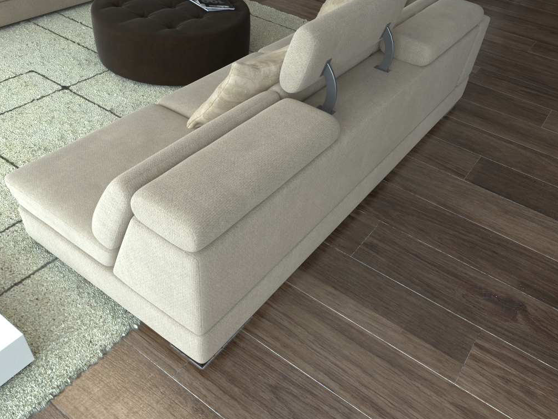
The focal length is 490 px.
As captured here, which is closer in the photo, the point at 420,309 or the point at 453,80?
the point at 420,309

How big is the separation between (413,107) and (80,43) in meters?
2.45

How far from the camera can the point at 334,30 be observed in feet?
5.67

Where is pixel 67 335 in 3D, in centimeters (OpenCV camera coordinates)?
(-76, 45, 176)

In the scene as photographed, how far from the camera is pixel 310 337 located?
1853 millimetres

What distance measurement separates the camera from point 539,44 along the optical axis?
4222 mm

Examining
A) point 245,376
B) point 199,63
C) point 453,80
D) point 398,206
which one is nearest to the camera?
point 245,376

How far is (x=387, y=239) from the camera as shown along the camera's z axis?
228 cm

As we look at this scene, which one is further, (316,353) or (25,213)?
(25,213)

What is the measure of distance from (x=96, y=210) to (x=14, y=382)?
0.65m

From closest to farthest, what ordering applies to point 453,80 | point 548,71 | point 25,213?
point 25,213 → point 453,80 → point 548,71

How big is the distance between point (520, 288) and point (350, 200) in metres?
0.82

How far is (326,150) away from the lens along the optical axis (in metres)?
1.75

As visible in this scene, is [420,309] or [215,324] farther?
[420,309]

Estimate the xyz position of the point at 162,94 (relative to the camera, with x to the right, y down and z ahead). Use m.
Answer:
(-0.73, -0.72, 3.07)

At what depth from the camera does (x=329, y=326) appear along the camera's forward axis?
6.22ft

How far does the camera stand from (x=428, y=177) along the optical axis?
2668 mm

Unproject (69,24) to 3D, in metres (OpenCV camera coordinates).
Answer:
(-1.59, -1.41, 3.73)

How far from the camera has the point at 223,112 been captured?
1994mm

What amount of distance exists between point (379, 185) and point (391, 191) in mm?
71

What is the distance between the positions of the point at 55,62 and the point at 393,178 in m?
2.34

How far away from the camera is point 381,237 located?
7.50 ft

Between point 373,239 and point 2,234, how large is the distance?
1.63m
